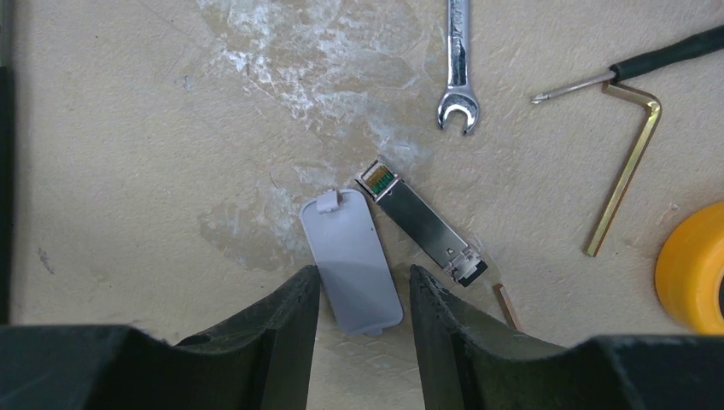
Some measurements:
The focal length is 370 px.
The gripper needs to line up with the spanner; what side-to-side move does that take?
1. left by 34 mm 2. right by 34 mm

2

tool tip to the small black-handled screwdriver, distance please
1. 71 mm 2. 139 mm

2

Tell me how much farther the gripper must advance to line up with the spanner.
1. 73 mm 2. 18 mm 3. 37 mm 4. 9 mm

3

